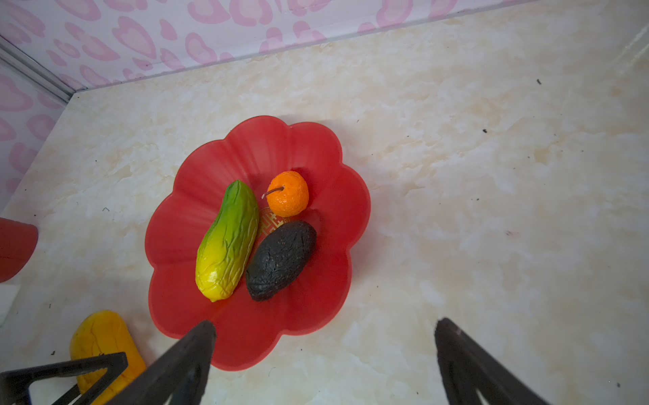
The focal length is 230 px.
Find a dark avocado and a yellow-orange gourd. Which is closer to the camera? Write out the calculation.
Dark avocado: pixel (285, 250), depth ≈ 22.2 cm
Yellow-orange gourd: pixel (102, 336), depth ≈ 25.1 cm
Depths: 22.2 < 25.1
Closer: dark avocado
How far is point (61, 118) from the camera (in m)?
0.51
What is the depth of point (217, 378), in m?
0.24
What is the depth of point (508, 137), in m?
0.26
